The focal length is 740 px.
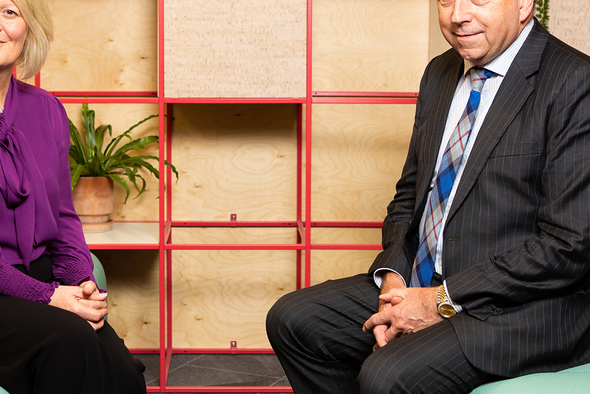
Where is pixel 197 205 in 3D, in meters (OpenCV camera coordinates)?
(-0.41, 0.03, 3.08)

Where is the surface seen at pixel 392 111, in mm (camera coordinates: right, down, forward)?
(405, -356, 3088)

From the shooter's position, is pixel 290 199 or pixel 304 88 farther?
pixel 290 199

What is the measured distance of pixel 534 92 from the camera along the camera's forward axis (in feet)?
5.54

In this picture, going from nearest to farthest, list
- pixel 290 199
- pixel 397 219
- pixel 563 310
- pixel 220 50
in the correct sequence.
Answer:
pixel 563 310 → pixel 397 219 → pixel 220 50 → pixel 290 199

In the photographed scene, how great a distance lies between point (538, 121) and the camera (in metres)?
1.65

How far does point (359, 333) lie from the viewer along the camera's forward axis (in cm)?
185

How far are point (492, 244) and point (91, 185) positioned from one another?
5.10ft

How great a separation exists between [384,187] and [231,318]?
85 cm

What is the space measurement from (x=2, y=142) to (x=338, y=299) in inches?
35.7

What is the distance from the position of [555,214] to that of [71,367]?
1056mm

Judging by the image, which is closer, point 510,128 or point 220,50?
point 510,128

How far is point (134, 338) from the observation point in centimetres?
313

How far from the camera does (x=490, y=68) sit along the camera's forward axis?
1.78 meters

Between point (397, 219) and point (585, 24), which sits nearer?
point (397, 219)

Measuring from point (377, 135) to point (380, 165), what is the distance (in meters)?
0.13

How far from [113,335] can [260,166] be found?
1375 millimetres

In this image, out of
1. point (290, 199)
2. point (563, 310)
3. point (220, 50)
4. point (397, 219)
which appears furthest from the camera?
point (290, 199)

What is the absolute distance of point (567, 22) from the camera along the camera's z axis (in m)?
2.64

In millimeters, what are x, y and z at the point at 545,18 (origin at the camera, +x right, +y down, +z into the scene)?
(863, -617, 2580)

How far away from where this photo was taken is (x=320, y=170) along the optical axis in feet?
10.2

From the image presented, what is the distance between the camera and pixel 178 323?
10.3 feet

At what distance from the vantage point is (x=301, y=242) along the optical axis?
2.92 metres
